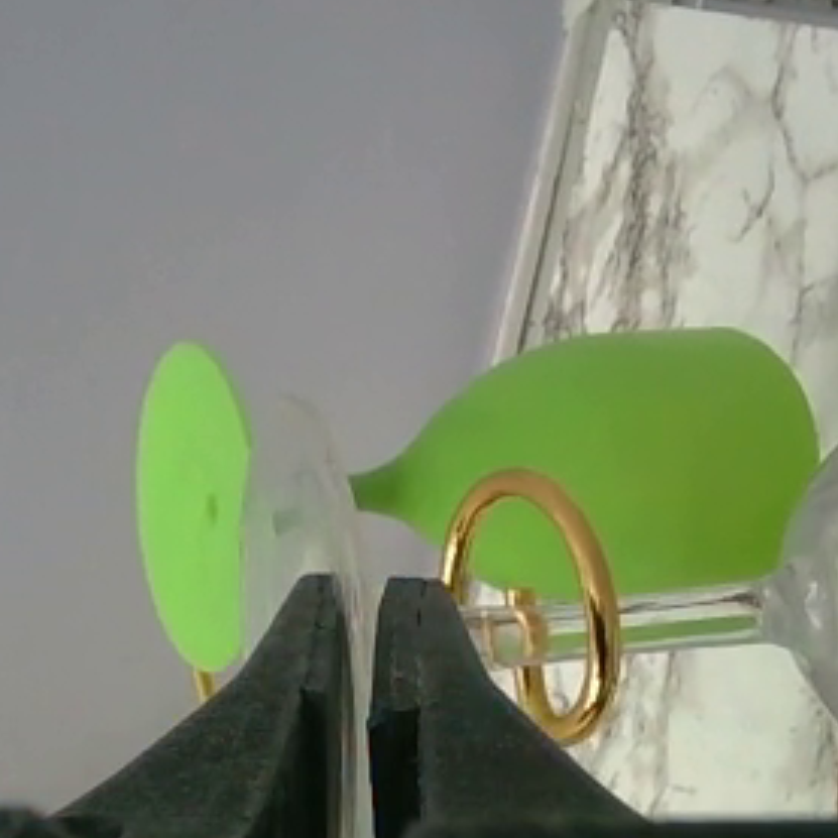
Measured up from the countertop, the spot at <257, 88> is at 143 mm.
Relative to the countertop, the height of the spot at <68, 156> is 218 mm.
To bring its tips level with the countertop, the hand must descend 292 mm.
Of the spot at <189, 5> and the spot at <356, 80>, the spot at <189, 5> is higher.
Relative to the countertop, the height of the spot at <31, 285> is 229 mm.
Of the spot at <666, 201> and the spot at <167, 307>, the spot at <167, 307> is higher.
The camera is 370 mm above the countertop.
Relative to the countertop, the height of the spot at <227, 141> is 153 mm.
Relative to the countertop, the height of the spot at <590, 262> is 0 mm.
